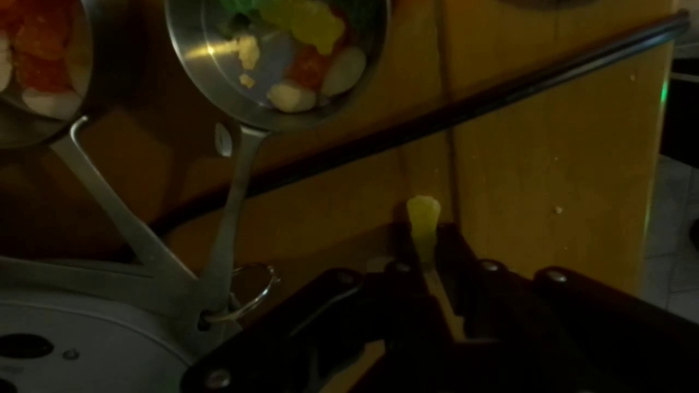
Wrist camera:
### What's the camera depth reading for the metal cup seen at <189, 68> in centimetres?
Approximately 11.2 centimeters

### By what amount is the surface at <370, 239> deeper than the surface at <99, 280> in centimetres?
Approximately 3.5 centimeters

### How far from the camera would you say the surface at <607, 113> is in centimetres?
Approximately 15.0 centimeters

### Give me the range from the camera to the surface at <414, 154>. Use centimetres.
Approximately 15.4 centimeters

